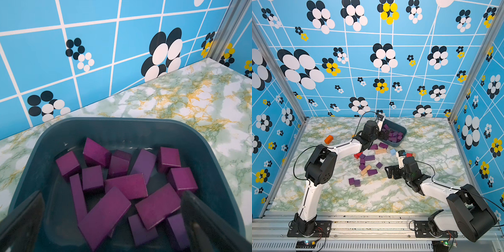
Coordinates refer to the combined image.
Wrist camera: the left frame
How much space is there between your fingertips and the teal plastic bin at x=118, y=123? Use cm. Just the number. 14.1
